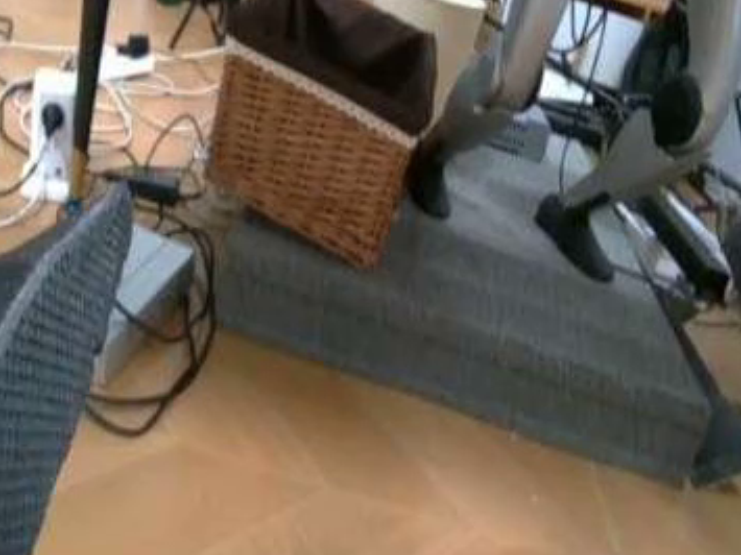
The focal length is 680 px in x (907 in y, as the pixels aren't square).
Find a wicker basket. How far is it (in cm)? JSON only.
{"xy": [307, 157], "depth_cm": 102.9}
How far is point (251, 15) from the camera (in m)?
1.039
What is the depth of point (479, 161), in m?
1.590
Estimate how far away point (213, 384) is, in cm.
95.9
